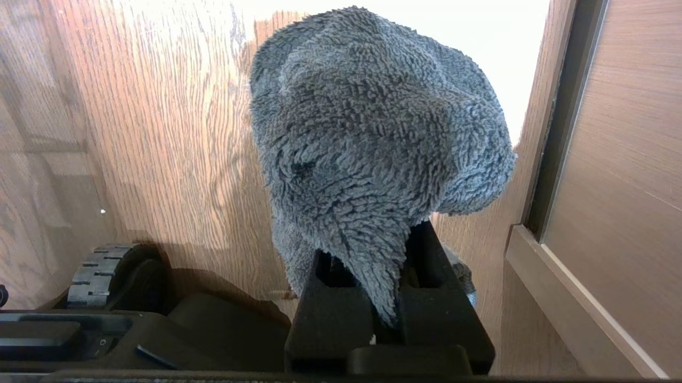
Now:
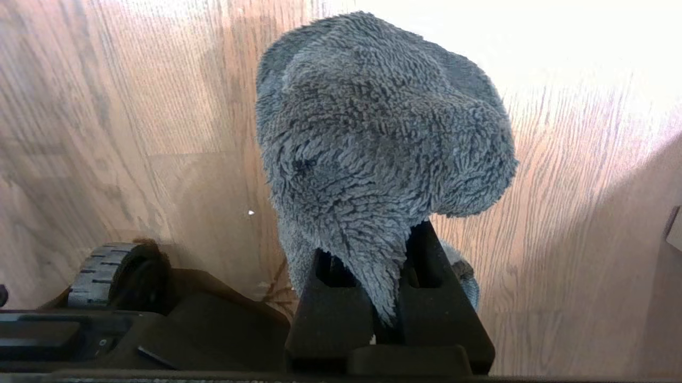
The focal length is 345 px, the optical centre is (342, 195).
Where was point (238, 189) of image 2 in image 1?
[88, 187]
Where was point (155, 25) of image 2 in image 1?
out of view
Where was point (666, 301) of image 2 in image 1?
[528, 332]
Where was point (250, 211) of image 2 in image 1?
[102, 210]
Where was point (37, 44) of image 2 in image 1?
out of view
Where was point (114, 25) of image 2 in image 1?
out of view
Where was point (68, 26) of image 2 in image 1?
out of view
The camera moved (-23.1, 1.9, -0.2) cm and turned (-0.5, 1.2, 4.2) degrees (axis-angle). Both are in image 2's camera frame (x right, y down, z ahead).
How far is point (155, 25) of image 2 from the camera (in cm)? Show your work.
Match in image 1: out of view, so can't triangulate
Depth by eye ≈ 39.7 cm
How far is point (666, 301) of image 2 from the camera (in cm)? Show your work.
Match in image 1: (528, 332)
Lens distortion: small
With the camera's turn undone = (528, 332) rotated by (0.5, -1.2, -4.2) degrees = (527, 314)
Disparity in x = 527 − 666 = -139 px
Pixels from centre = 527 − 342 = 185 px
Depth = (focal length × move right − pixels from centre × move ahead) ÷ disparity = (345 × (-23.1) − 185 × (-0.2)) ÷ (-139) = (-7969.5 − (-37)) ÷ (-139) = -7932.5 ÷ (-139) = 57.1 cm
